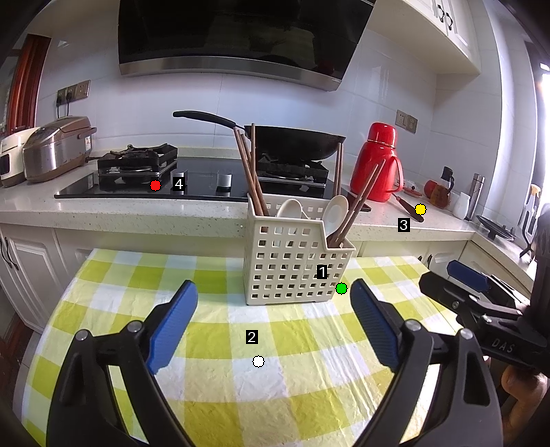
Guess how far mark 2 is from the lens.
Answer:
Its depth is about 21.8 centimetres.
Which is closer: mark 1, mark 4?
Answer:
Closer: mark 1
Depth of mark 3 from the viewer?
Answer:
Looks like 61.3 centimetres.
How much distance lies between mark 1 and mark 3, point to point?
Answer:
Straight line: 49.0 centimetres.
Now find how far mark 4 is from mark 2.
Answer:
I get 41.5 centimetres.
